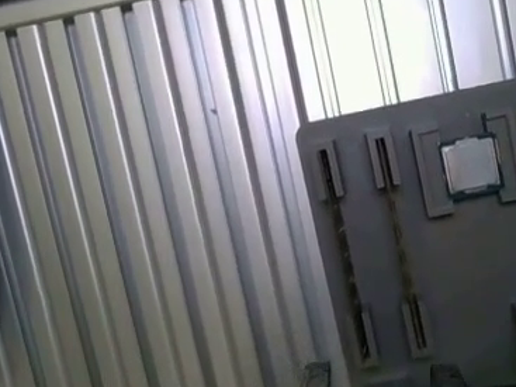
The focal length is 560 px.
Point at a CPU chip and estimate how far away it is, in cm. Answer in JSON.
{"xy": [471, 168], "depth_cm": 34.4}
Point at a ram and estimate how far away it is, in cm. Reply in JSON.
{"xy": [345, 249], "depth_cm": 36.1}
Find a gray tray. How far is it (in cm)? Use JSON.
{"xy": [482, 272], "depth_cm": 36.1}
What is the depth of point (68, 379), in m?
0.389
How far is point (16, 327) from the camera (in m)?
0.384
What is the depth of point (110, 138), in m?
0.369
